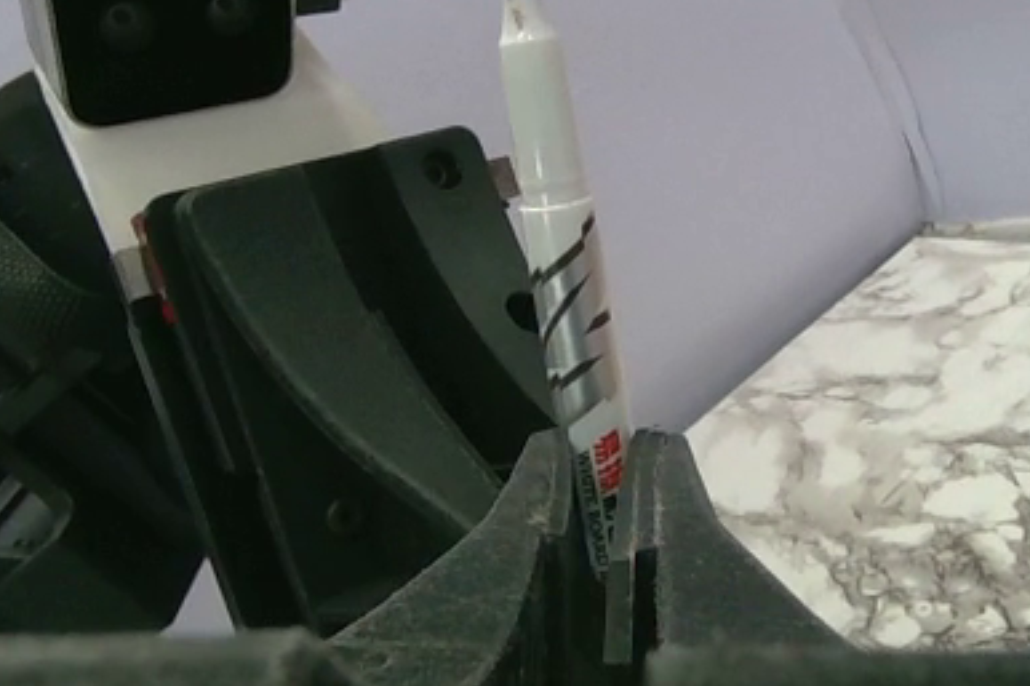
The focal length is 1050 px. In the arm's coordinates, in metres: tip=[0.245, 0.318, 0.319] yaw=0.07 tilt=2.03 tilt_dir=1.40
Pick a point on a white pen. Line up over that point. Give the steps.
White pen: at (561, 238)
Where the gripper would land: (610, 451)
Error right in the picture ≈ 0.008 m, after correcting for the viewing angle (in raw pixels, the point is left of the landing spot)
Error up in the picture ≈ 0.001 m
Picture right, in the arm's axes = (cos(yaw), sin(yaw)) = (cos(0.07), sin(0.07)) = (0.998, 0.070)
Picture up, in the arm's axes = (-sin(yaw), cos(yaw)) = (-0.070, 0.998)
Move = error right · picture right + error up · picture up = 0.008 · (0.998, 0.070) + 0.001 · (-0.070, 0.998) = (0.008, 0.002) m
Goal = tip + move = (0.245, 0.318) + (0.008, 0.002) = (0.253, 0.320) m
Distance to move = √(0.008² + 0.002²) = 0.008 m
Lined up already (within 0.02 m)? 0.008 < 0.02, so yes
